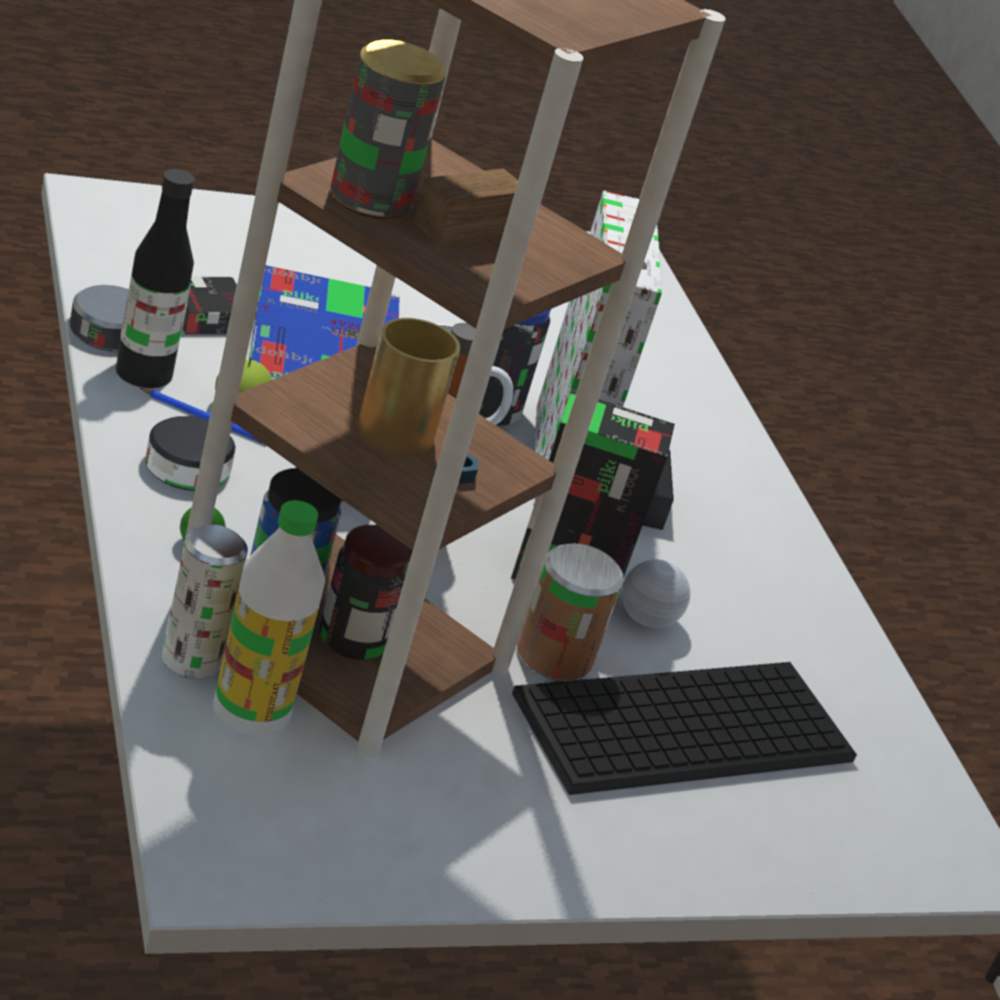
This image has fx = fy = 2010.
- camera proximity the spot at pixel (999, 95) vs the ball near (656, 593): ball near (656, 593)
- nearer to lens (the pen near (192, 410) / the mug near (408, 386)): mug
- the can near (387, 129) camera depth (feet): 4.9
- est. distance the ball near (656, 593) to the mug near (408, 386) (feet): 1.3
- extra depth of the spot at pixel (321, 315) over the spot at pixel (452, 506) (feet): 2.0
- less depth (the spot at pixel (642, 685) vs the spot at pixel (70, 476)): spot at pixel (642, 685)
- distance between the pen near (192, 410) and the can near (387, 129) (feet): 2.0
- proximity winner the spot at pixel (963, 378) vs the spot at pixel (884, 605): spot at pixel (884, 605)
